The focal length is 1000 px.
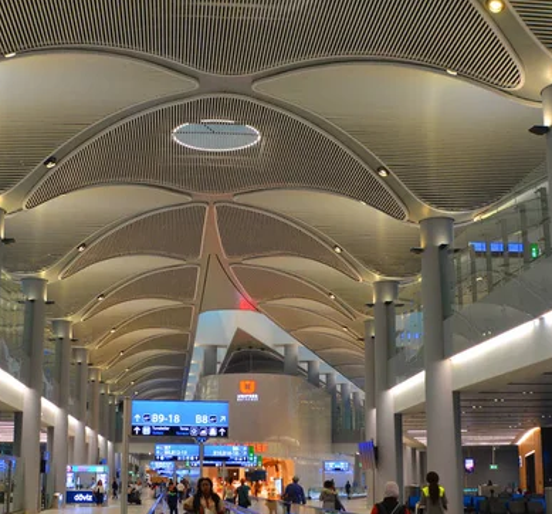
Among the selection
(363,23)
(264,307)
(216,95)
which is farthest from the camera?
(264,307)

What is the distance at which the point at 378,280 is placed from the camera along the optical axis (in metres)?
32.8

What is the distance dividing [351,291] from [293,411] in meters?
20.9

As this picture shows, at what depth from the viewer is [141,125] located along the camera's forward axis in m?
22.0

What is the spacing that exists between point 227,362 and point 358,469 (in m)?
10.8

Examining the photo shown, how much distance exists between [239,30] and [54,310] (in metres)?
24.0

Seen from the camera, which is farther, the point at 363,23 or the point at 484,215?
the point at 484,215

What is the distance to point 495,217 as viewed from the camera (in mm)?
21831

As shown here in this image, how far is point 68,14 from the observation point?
1597cm

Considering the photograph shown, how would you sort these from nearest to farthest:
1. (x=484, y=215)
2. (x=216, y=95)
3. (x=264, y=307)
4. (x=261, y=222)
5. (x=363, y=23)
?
(x=363, y=23) < (x=216, y=95) < (x=484, y=215) < (x=261, y=222) < (x=264, y=307)

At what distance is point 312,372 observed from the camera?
6221 cm

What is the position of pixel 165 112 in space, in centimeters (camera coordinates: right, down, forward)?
(-239, -311, 2147)

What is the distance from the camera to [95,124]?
70.1 ft

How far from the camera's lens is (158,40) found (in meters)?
17.4

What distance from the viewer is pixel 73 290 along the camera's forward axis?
37.9 m

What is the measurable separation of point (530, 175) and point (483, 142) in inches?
77.5

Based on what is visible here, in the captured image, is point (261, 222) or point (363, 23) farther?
point (261, 222)

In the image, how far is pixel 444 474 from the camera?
24172 mm

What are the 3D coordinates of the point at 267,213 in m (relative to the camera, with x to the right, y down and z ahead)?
(-0.26, -1.28, 29.56)

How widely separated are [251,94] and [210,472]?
47517 millimetres

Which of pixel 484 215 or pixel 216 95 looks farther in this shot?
pixel 484 215

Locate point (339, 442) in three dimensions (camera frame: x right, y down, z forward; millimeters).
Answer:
(3904, 11362, 61484)

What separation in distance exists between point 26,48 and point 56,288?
21545 mm
